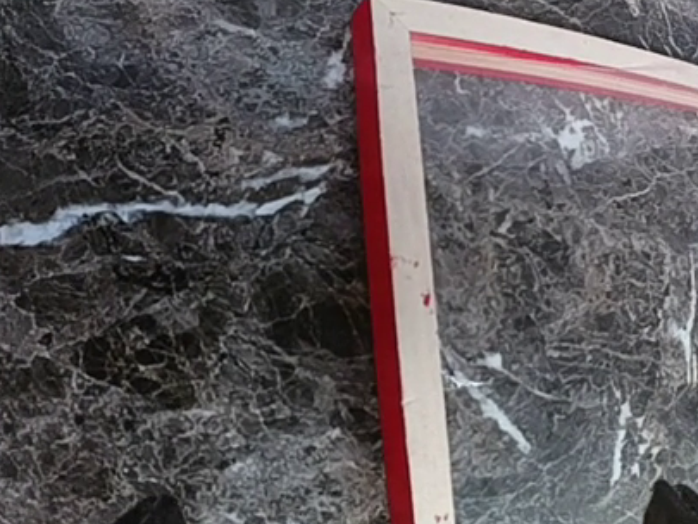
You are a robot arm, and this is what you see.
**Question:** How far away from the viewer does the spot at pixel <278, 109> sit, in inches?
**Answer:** 8.2 inches.

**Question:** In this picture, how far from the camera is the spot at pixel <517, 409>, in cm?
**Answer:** 22.6 centimeters.

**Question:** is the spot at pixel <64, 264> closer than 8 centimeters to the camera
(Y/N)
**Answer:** N.

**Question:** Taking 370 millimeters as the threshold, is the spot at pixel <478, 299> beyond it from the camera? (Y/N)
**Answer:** N.

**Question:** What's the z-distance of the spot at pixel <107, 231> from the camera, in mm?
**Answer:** 182 millimeters.

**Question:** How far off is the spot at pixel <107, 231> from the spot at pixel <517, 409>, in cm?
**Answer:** 16.6 centimeters.

